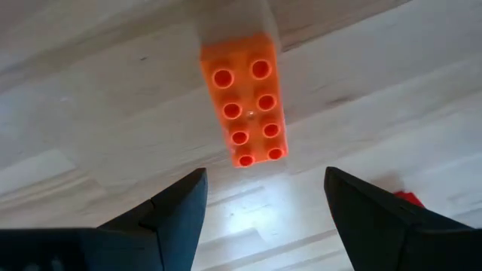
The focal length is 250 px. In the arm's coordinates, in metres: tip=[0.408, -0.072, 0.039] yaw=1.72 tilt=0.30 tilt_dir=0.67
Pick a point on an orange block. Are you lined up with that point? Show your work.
Orange block: at (245, 102)
Going straight down, the gripper lands at: (258, 145)
Offset right in the image ≈ -0.007 m
Offset up in the image ≈ 0.026 m
Image right, in the arm's axes = (cos(yaw), sin(yaw)) = (cos(1.72), sin(1.72)) = (-0.149, 0.989)
Image up, in the arm's axes = (-sin(yaw), cos(yaw)) = (-0.989, -0.149)
Move = offset right · image right + offset up · image up = -0.007 · (-0.149, 0.989) + 0.026 · (-0.989, -0.149) = (-0.025, -0.011) m
Target = tip + move = (0.408, -0.072) + (-0.025, -0.011) = (0.383, -0.083) m
Distance to move = √((-0.025)² + (-0.011)²) = 0.027 m
Lined up (within 0.02 m)? 0.027 ≥ 0.02, so no
